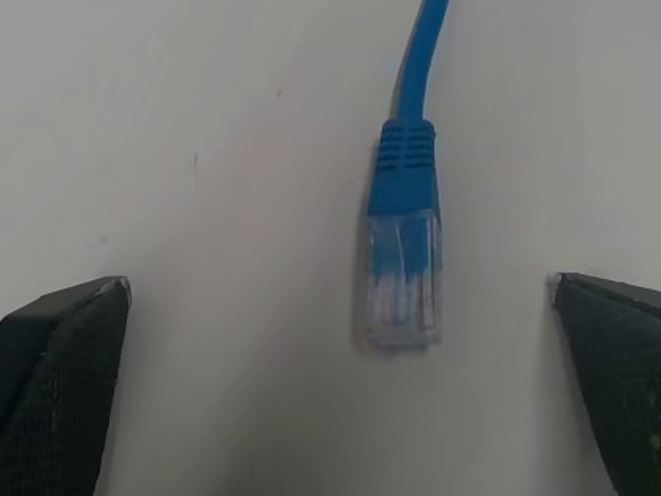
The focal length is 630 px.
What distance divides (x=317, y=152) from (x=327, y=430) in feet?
0.162

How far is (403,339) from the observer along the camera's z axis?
0.099m

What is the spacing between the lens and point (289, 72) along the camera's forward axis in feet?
0.403

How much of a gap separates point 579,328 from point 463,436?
23 millimetres

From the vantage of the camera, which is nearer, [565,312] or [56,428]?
[56,428]

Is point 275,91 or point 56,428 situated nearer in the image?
point 56,428

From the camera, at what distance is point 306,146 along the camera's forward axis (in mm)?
115

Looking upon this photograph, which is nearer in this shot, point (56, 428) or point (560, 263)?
point (56, 428)

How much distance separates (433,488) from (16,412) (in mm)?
57

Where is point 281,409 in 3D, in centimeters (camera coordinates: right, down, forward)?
(-0.8, 2.5, 9.5)

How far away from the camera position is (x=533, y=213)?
0.356 feet

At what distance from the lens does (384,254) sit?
0.331 feet

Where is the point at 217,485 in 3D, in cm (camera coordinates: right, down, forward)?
(-1.6, 3.5, 9.0)

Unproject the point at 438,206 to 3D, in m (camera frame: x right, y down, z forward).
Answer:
(0.018, -0.007, 0.104)

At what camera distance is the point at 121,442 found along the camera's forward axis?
0.305ft

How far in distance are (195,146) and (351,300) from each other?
4.3cm

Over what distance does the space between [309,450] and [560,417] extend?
0.038 metres

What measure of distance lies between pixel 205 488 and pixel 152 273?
37 millimetres

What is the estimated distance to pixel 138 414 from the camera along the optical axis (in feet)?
0.312

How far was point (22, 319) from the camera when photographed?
0.245 feet

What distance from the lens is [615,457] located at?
8.3 centimetres
